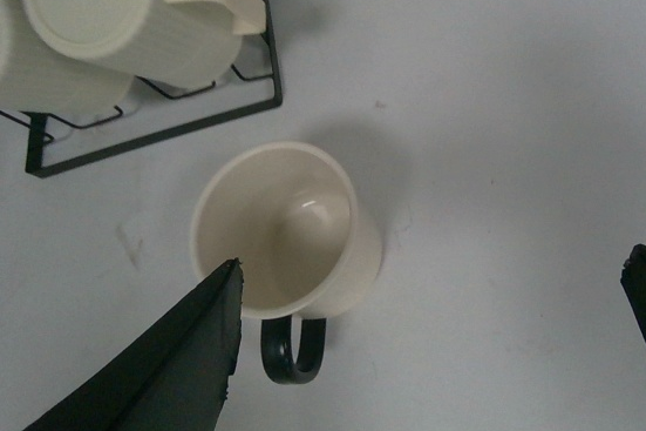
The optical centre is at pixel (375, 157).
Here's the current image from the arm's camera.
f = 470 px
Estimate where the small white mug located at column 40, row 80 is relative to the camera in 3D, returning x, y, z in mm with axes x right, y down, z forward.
[-189, -43, 260]
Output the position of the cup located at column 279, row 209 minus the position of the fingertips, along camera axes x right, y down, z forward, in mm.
[-76, 15, 232]
